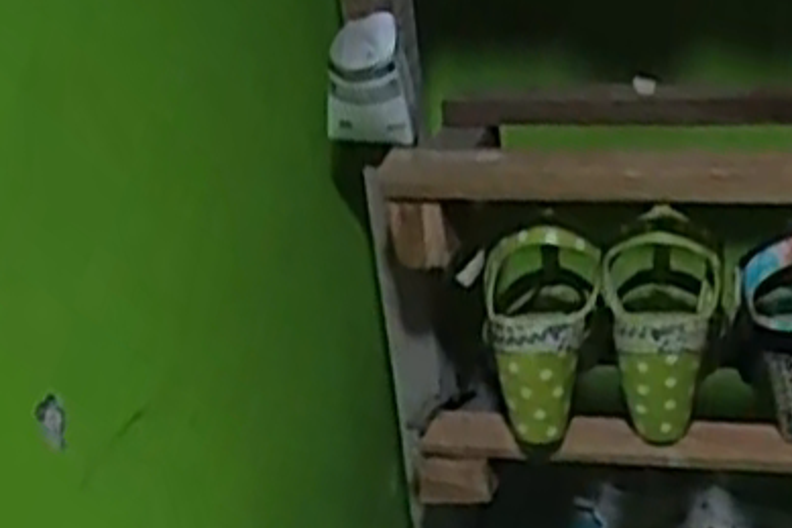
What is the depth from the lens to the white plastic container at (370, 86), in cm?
79.3
